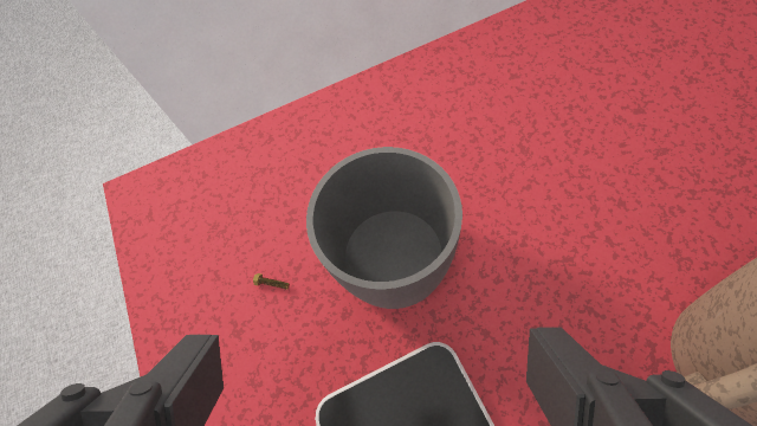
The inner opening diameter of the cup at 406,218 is 6.6 centimeters.
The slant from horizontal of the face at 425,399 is 0 deg.
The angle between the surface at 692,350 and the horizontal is 85 deg.
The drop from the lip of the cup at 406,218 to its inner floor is 5.6 centimeters.
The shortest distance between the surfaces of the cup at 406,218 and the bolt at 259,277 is 3.0 centimeters.
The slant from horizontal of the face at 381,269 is 0 deg.
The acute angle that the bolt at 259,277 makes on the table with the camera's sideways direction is 14 deg.
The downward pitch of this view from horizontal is 64 deg.
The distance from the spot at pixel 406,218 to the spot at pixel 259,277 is 9.2 centimeters.
